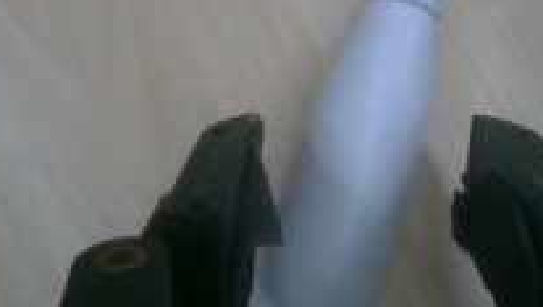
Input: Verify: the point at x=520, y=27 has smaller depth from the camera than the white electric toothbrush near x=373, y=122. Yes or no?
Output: no
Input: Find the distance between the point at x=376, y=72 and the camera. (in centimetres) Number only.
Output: 10.5
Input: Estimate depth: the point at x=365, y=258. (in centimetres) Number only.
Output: 8.5
